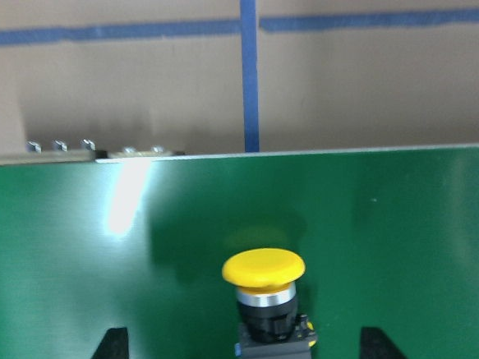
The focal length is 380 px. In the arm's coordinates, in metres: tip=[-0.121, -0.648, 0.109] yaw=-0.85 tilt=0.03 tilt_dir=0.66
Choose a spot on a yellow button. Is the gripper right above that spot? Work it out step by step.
Yellow button: at (266, 269)
Going straight down, the gripper lands at: (244, 315)
Gap right in the picture ~ 0.011 m
Gap up in the picture ~ 0.021 m
Picture right, in the arm's axes = (cos(yaw), sin(yaw)) = (cos(-0.85), sin(-0.85)) = (0.660, -0.751)
Picture up, in the arm's axes = (-sin(yaw), cos(yaw)) = (0.751, 0.660)
Move = gap right * picture right + gap up * picture up = 0.011 * (0.660, -0.751) + 0.021 * (0.751, 0.660) = (0.023, 0.006) m
Target = tip + move = (-0.121, -0.648) + (0.023, 0.006) = (-0.098, -0.642) m
Distance to move = sqrt(0.023**2 + 0.006**2) = 0.024 m
Lined up (within 0.02 m)? 0.024 >= 0.02, so no
